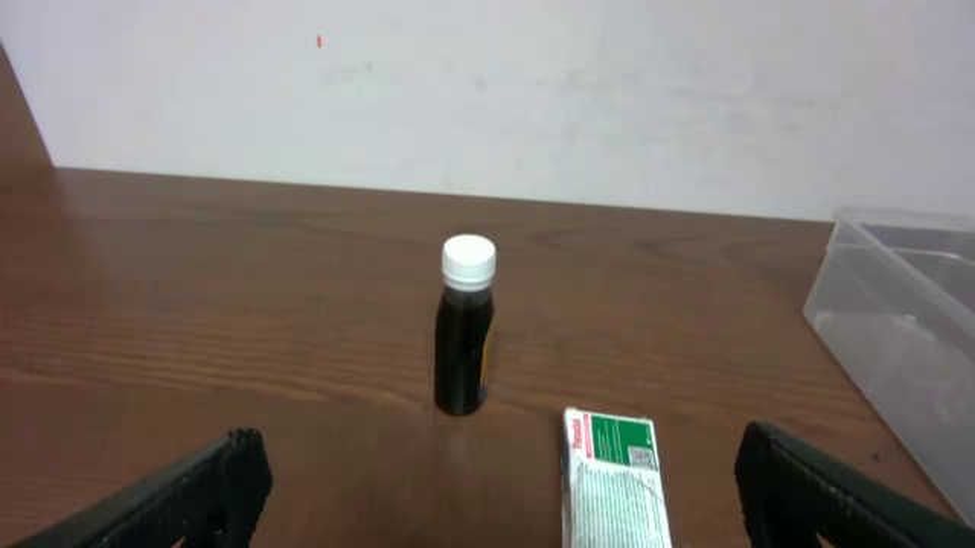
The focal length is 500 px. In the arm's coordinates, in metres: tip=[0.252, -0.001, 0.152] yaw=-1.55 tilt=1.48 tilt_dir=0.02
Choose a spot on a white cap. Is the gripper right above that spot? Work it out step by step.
White cap: pixel (468, 250)
Where the gripper would land: below the picture
Gap right in the picture ≈ -0.008 m
Gap up in the picture ≈ 0.175 m
Picture right, in the arm's axes = (cos(yaw), sin(yaw)) = (cos(-1.55), sin(-1.55)) = (0.021, -1.000)
Picture up, in the arm's axes = (-sin(yaw), cos(yaw)) = (1.000, 0.021)
Move = gap right · picture right + gap up · picture up = -0.008 · (0.021, -1.000) + 0.175 · (1.000, 0.021) = (0.175, 0.012) m
Goal = tip + move = (0.252, -0.001) + (0.175, 0.012) = (0.427, 0.011) m
Distance to move = √(0.175² + 0.012²) = 0.175 m
Lined up (within 0.02 m)? 0.175 ≥ 0.02, so no
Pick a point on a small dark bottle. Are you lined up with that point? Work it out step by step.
Small dark bottle: pixel (465, 314)
Where the gripper would land: below the picture
Gap right in the picture ≈ -0.008 m
Gap up in the picture ≈ 0.164 m
Picture right, in the arm's axes = (cos(yaw), sin(yaw)) = (cos(-1.55), sin(-1.55)) = (0.021, -1.000)
Picture up, in the arm's axes = (-sin(yaw), cos(yaw)) = (1.000, 0.021)
Move = gap right · picture right + gap up · picture up = -0.008 · (0.021, -1.000) + 0.164 · (1.000, 0.021) = (0.164, 0.011) m
Goal = tip + move = (0.252, -0.001) + (0.164, 0.011) = (0.416, 0.010) m
Distance to move = √(0.164² + 0.011²) = 0.164 m
Lined up (within 0.02 m)? 0.164 ≥ 0.02, so no
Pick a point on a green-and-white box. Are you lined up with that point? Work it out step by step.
Green-and-white box: pixel (614, 509)
Where the gripper would land: below the picture
Gap right in the picture ≈ 0.071 m
Gap up in the picture ≈ 0.079 m
Picture right, in the arm's axes = (cos(yaw), sin(yaw)) = (cos(-1.55), sin(-1.55)) = (0.021, -1.000)
Picture up, in the arm's axes = (-sin(yaw), cos(yaw)) = (1.000, 0.021)
Move = gap right · picture right + gap up · picture up = 0.071 · (0.021, -1.000) + 0.079 · (1.000, 0.021) = (0.080, -0.069) m
Goal = tip + move = (0.252, -0.001) + (0.080, -0.069) = (0.332, -0.070) m
Distance to move = √(0.080² + (-0.069)²) = 0.106 m
Lined up (within 0.02 m)? 0.106 ≥ 0.02, so no
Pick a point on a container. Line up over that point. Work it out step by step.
Container: pixel (891, 297)
Where the gripper would land: below the picture
Gap right in the picture ≈ 0.284 m
Gap up in the picture ≈ 0.219 m
Picture right, in the arm's axes = (cos(yaw), sin(yaw)) = (cos(-1.55), sin(-1.55)) = (0.021, -1.000)
Picture up, in the arm's axes = (-sin(yaw), cos(yaw)) = (1.000, 0.021)
Move = gap right · picture right + gap up · picture up = 0.284 · (0.021, -1.000) + 0.219 · (1.000, 0.021) = (0.225, -0.279) m
Goal = tip + move = (0.252, -0.001) + (0.225, -0.279) = (0.477, -0.280) m
Distance to move = √(0.225² + (-0.279)²) = 0.358 m
Lined up before the move (within 0.02 m)? 0.358 ≥ 0.02, so no
